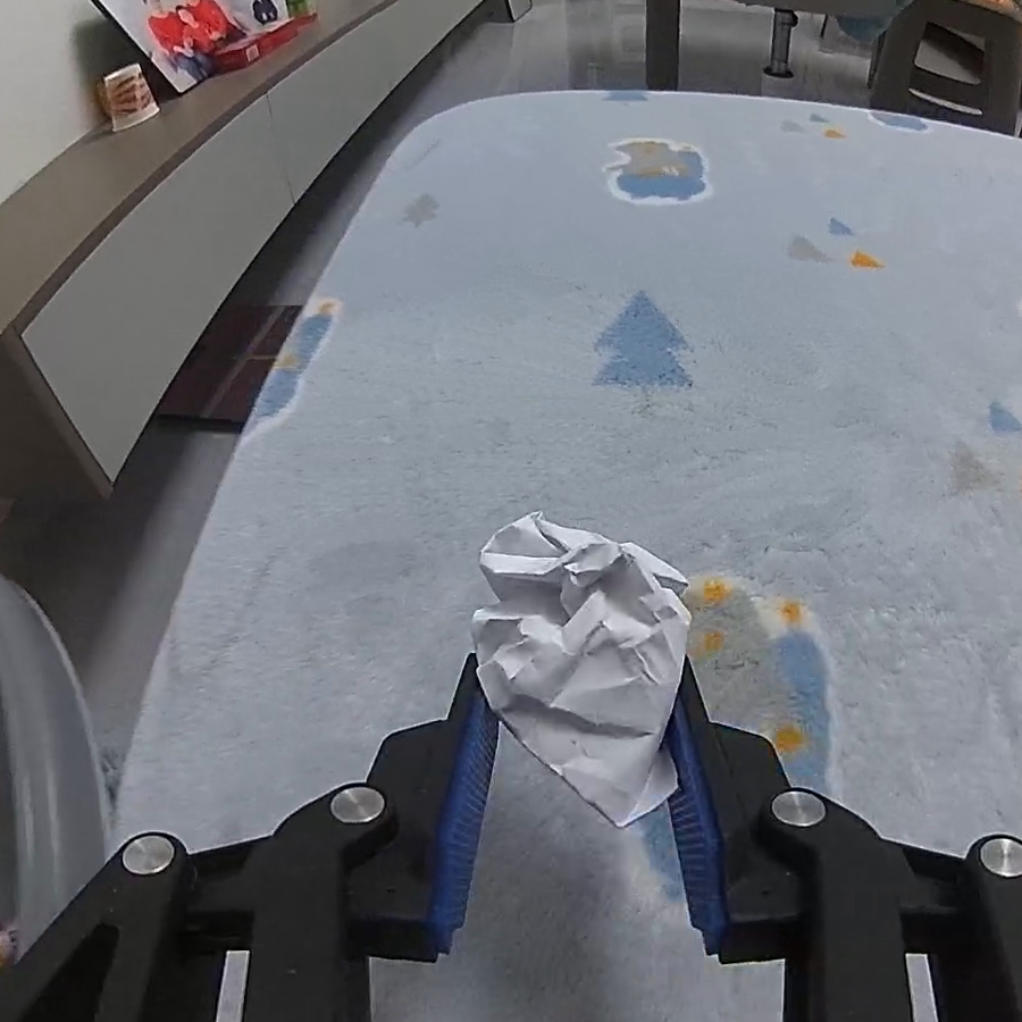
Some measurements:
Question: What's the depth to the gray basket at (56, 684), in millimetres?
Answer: 148 millimetres

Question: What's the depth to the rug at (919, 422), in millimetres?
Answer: 219 millimetres

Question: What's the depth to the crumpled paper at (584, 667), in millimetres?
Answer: 104 millimetres

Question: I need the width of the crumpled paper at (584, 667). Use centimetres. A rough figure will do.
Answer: 3 centimetres

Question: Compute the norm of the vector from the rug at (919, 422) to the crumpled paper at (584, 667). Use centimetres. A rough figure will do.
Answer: 17 centimetres

